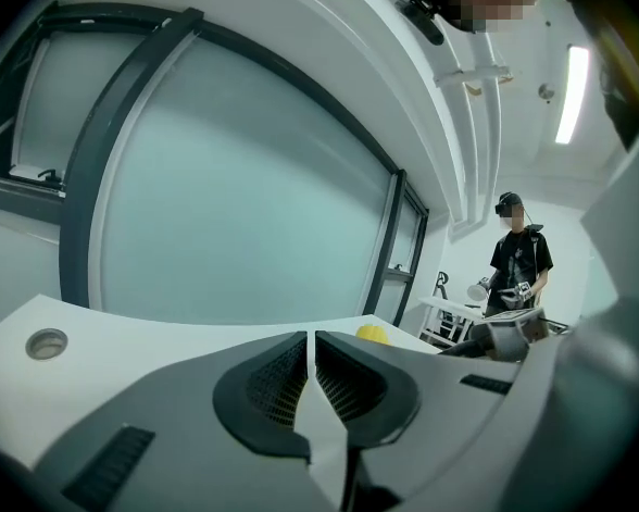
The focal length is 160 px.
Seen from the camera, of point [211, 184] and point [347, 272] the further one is point [347, 272].
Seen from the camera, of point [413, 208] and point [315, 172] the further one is point [413, 208].
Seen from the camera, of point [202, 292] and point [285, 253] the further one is point [285, 253].
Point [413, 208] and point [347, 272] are 1152 millimetres apart.
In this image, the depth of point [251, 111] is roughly 482 millimetres.
